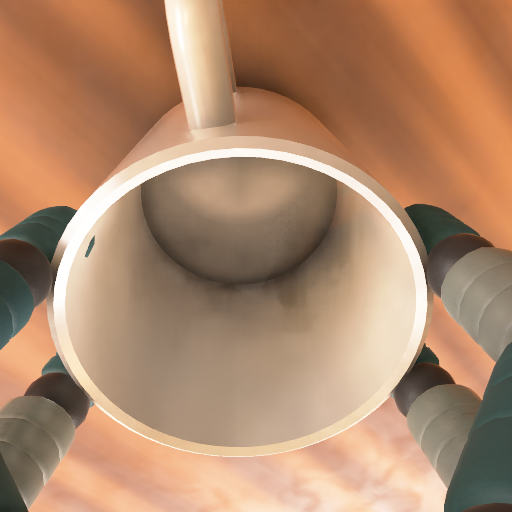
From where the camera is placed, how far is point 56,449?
102 millimetres

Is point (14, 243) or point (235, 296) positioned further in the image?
point (235, 296)

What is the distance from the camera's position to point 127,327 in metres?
0.14

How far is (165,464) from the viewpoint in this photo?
0.857 feet

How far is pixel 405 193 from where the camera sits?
0.625 ft

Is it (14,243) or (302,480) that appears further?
(302,480)

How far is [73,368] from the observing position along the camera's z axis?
0.11 meters

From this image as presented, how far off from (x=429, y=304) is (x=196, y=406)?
2.90 inches

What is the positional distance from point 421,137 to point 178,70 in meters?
0.12

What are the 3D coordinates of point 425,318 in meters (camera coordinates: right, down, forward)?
(0.040, 0.015, 0.107)

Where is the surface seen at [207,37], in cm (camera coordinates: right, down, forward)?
(-0.9, -4.3, 8.9)

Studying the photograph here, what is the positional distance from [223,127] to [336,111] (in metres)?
0.09

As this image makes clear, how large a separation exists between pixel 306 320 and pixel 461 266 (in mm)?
81

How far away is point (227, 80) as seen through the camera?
95mm

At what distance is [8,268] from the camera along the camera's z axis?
0.09 metres

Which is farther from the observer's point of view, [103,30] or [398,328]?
[103,30]

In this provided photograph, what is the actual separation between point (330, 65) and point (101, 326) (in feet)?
0.39

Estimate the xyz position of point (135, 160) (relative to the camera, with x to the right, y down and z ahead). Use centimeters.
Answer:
(-2.4, -1.9, 9.1)

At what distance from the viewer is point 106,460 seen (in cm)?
25.8

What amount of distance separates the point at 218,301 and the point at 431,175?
0.10 metres

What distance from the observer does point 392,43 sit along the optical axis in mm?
164

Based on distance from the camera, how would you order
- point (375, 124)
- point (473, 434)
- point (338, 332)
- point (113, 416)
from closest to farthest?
point (473, 434) → point (113, 416) → point (338, 332) → point (375, 124)

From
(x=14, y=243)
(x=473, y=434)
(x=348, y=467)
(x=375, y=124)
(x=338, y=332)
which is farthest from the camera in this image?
(x=348, y=467)
